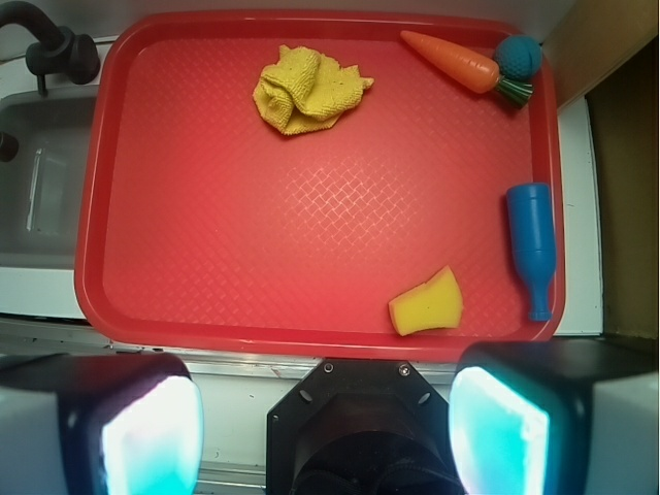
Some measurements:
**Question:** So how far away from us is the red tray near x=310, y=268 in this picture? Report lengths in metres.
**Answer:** Around 0.288 meters.

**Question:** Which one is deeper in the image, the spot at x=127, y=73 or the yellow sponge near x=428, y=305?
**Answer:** The spot at x=127, y=73, by depth.

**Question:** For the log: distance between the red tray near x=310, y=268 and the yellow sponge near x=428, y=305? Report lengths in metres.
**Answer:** That's roughly 0.099 meters.

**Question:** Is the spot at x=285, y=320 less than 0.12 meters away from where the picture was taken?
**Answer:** no

